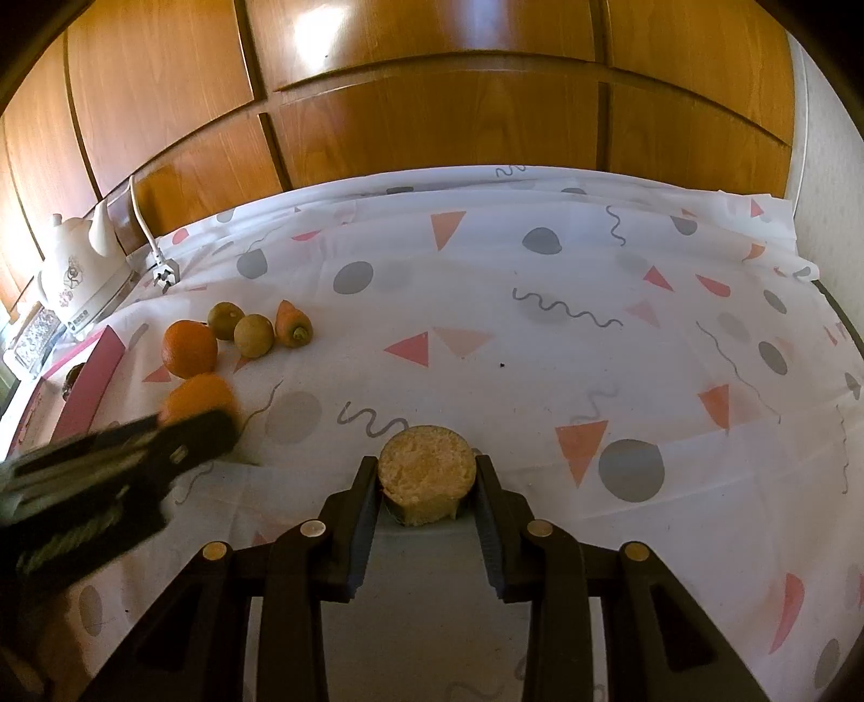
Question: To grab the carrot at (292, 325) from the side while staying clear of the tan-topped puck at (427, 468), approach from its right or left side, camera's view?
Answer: left

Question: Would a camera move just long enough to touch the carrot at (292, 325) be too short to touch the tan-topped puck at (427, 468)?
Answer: no

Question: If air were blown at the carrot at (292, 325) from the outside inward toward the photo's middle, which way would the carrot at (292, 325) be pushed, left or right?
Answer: right

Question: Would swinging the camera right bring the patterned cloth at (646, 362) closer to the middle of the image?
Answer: yes

